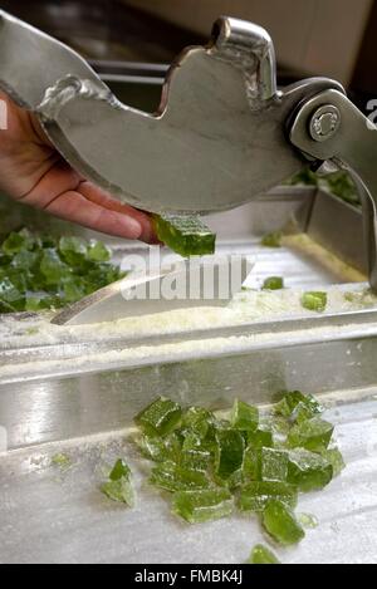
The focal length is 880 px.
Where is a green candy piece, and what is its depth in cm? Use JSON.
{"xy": [185, 234], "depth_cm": 57.5}
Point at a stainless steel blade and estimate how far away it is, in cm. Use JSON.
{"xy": [162, 291], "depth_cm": 61.5}
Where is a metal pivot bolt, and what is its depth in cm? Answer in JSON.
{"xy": [324, 123], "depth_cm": 55.0}
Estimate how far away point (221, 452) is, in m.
0.56
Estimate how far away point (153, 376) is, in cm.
59.1
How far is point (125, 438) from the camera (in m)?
0.60
